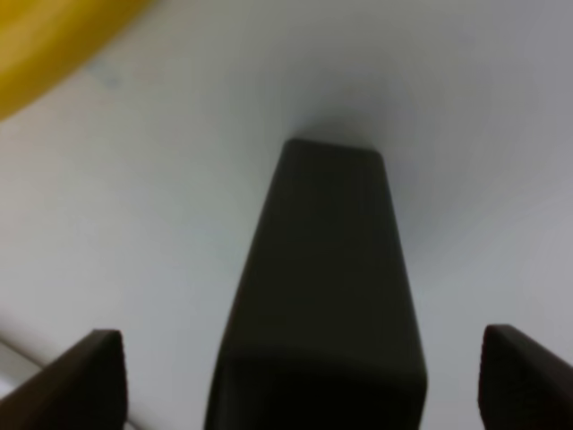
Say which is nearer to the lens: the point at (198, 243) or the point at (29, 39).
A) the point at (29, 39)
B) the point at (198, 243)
A

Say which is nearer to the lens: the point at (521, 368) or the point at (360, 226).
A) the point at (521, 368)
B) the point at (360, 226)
A

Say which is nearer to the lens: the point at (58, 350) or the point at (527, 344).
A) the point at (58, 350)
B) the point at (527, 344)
B

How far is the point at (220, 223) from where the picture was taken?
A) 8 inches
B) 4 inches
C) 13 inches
A

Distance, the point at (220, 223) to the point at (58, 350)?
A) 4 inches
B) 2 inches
A

